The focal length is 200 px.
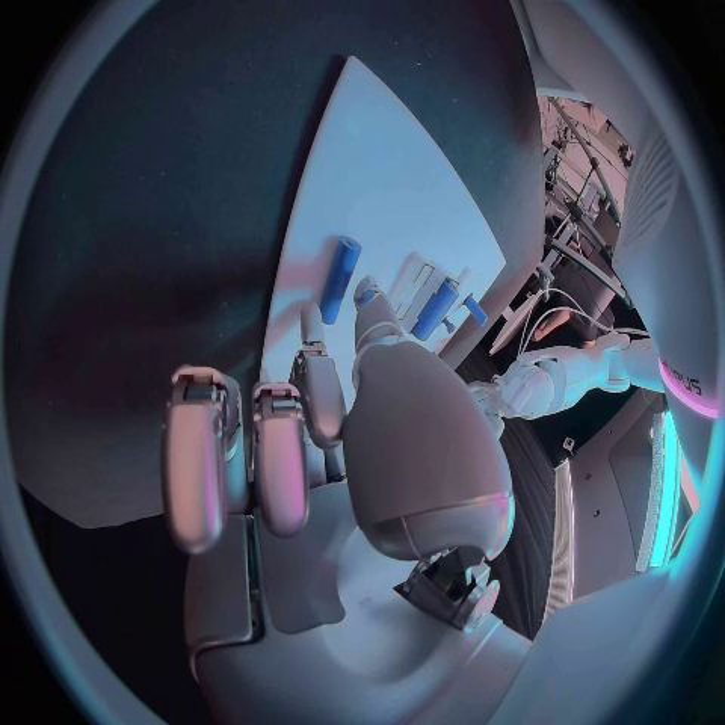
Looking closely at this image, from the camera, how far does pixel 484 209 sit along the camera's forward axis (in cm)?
17.4

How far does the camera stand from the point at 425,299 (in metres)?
0.20

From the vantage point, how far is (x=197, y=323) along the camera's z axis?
0.10m

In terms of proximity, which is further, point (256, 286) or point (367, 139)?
point (256, 286)

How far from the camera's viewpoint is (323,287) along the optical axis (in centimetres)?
14.1

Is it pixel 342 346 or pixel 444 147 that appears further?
pixel 342 346

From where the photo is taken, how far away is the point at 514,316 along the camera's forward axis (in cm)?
139.0

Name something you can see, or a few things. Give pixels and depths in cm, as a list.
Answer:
- bar [339,278]: 12.4 cm

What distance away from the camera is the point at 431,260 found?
0.18 metres

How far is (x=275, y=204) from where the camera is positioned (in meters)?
0.09

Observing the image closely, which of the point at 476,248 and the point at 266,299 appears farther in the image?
the point at 476,248

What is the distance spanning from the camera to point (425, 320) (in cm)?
20.8

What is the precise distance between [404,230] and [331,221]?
0.203 feet

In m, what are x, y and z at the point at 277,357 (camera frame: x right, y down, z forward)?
(-0.066, -0.004, 0.162)

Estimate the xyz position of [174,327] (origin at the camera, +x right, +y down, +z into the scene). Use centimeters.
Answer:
(-11.2, -1.8, 9.6)

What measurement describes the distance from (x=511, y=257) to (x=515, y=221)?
0.344 ft

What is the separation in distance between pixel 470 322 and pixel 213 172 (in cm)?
49.6

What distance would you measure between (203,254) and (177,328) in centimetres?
4.4
